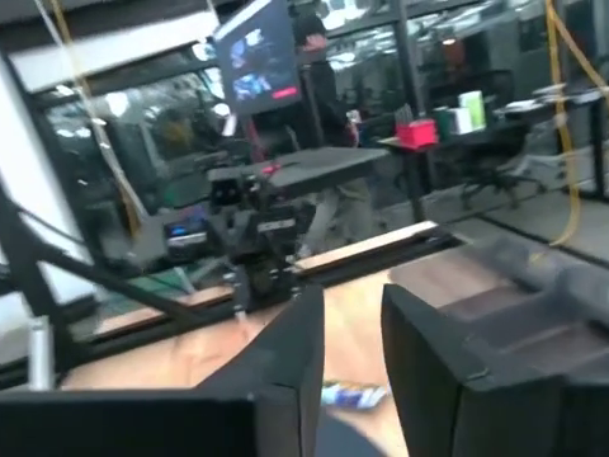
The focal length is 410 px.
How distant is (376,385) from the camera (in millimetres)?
471

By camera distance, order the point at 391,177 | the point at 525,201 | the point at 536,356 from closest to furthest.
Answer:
the point at 536,356, the point at 525,201, the point at 391,177

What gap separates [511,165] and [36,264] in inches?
145.36

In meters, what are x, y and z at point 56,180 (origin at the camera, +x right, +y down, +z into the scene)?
(-2.083, -0.400, 3.485)

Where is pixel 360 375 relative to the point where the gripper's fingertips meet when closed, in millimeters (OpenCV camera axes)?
(57, 162, 398)

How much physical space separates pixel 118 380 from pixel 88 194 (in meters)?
3.398

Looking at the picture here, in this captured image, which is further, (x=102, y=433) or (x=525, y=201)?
(x=525, y=201)

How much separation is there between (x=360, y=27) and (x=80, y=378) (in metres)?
3.381

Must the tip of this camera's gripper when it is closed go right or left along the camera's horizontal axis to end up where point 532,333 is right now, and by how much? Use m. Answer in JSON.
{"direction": "right", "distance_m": 0.259}

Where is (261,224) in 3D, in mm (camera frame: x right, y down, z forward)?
(-58, -6, 571)

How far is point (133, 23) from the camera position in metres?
3.424

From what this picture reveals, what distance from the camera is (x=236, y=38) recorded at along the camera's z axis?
136.9 cm

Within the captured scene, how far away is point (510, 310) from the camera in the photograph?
46.3 cm

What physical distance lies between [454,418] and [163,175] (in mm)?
3644

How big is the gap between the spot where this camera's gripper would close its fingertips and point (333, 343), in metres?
0.503

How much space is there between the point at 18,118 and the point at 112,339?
327.6cm

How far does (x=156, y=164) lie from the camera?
363.7 cm

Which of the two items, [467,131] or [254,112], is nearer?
[254,112]

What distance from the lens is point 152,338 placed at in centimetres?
74.1

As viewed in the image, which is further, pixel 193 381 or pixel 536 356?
pixel 193 381

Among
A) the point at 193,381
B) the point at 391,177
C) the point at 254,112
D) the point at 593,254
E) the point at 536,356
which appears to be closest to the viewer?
the point at 536,356

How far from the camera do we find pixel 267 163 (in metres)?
1.565

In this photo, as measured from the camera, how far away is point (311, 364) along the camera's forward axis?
0.244ft

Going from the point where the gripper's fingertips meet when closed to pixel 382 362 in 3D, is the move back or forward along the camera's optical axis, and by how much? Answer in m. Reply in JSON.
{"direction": "forward", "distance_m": 0.410}

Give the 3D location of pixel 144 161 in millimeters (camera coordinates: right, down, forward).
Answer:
(-1396, -581, 3616)

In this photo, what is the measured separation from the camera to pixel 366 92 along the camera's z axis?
11.448 ft

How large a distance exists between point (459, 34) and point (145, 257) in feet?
11.067
